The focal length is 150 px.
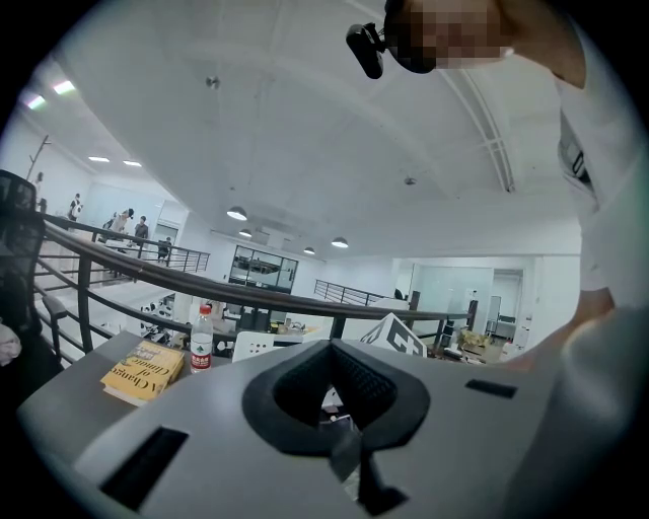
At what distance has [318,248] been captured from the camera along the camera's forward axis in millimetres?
6799

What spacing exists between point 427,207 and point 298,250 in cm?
542.4

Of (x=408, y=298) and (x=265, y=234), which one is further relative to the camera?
(x=265, y=234)

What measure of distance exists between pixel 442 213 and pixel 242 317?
8.762 metres

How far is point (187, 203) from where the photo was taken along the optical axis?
303.2 centimetres

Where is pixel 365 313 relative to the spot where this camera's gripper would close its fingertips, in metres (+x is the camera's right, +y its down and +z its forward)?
(0.223, 0.242, 0.728)

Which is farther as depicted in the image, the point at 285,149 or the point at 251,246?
the point at 251,246

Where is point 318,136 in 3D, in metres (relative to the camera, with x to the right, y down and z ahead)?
(-0.109, -2.180, 2.199)

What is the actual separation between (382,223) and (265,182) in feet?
11.263

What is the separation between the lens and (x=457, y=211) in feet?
8.334

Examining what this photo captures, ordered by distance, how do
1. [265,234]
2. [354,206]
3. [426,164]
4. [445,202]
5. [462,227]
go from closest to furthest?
[426,164] → [462,227] → [445,202] → [354,206] → [265,234]

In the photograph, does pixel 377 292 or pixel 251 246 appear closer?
pixel 377 292

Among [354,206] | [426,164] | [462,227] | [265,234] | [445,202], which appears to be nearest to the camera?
[426,164]

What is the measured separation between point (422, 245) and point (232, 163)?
4.878 m

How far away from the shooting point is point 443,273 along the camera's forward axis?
397.7cm

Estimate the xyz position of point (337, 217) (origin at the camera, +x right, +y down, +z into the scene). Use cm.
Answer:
(37.3, -141.4, 467.6)

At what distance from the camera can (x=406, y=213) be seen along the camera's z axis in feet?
11.711

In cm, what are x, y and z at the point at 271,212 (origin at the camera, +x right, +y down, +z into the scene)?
(-189.7, -176.4, 507.0)

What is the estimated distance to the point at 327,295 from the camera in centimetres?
671.6

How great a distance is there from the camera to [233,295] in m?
0.548

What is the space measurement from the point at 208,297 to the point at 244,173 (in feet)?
13.034

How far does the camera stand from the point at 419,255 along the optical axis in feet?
10.725

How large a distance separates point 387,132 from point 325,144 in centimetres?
110.0

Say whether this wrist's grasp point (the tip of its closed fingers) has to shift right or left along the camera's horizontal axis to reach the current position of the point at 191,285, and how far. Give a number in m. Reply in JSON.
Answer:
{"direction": "left", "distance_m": 0.523}

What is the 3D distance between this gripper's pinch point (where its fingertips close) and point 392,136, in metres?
2.881

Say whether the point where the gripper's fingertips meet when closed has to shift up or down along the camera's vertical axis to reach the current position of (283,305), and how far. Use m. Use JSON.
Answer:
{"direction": "down", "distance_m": 0.136}

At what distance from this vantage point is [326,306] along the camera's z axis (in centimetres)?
73.3
